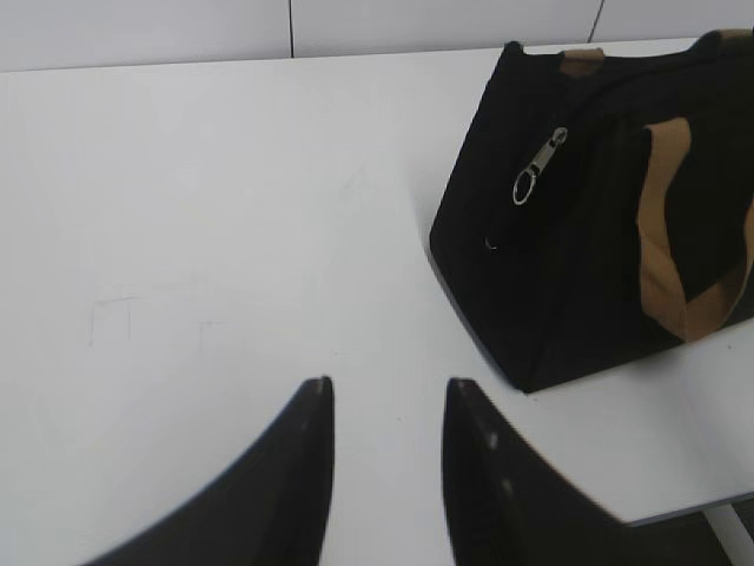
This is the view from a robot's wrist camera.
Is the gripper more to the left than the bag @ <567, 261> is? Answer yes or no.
Yes.

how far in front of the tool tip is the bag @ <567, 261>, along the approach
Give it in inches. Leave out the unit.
8.0

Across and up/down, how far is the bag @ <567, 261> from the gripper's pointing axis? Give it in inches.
4.0 right, then 1.5 down

